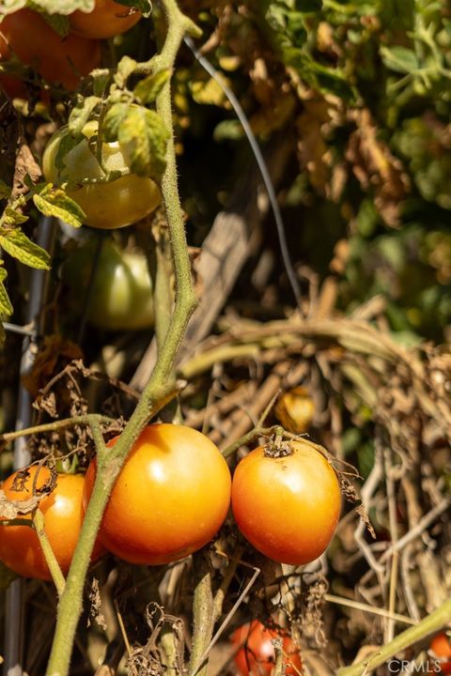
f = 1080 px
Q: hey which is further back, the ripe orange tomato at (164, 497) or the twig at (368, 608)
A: twig
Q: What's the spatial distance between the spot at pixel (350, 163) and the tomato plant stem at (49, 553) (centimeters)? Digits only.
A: 45.9
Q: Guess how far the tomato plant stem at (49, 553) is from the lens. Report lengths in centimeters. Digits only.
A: 45.8
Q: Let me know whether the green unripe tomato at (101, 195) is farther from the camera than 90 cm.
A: no
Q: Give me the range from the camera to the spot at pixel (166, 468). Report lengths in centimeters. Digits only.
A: 45.0
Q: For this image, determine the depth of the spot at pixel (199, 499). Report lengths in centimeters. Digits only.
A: 45.4
